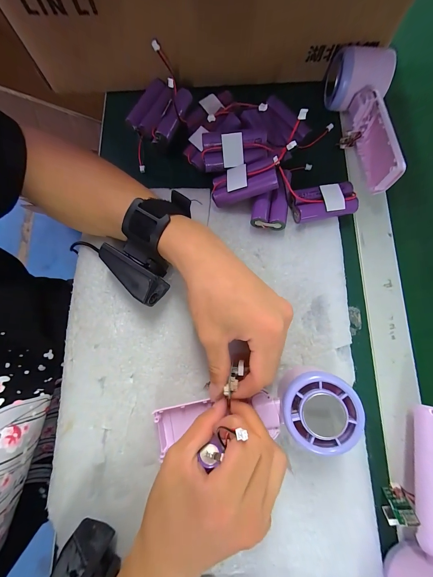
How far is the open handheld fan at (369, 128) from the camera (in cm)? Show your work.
Opposite edges: (357, 45), (370, 192)
Real size ~ 16.4 cm
Size in pixels = sqrt((370 - 357)**2 + (192 - 45)**2) = 148 px
Focal length ~ 240 px
Depth = focal length * real size / size in pixels = 240 * 16.4 / 148 = 26.6 cm
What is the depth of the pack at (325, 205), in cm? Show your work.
Opposite edges: (290, 208), (356, 196)
Real size ~ 7.2 cm
Size in pixels = sqrt((356 - 290)**2 + (208 - 196)**2) = 67 px
Depth = focal length * real size / size in pixels = 240 * 7.2 / 67 = 25.8 cm
